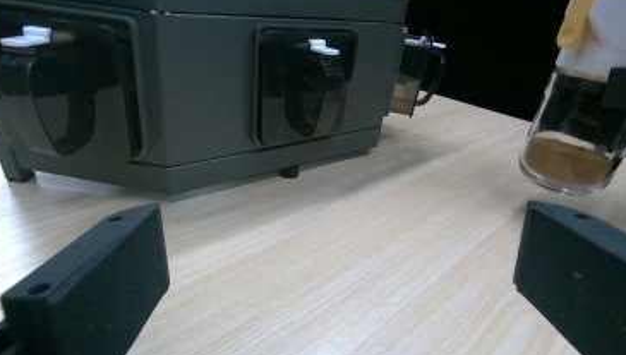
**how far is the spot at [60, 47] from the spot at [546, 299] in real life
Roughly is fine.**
around 0.23 m

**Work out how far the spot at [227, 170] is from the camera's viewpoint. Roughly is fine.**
around 0.26 m

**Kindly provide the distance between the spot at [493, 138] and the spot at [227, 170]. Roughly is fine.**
around 0.36 m

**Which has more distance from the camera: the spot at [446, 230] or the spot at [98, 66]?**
the spot at [446, 230]

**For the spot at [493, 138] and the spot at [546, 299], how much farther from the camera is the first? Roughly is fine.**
around 0.39 m

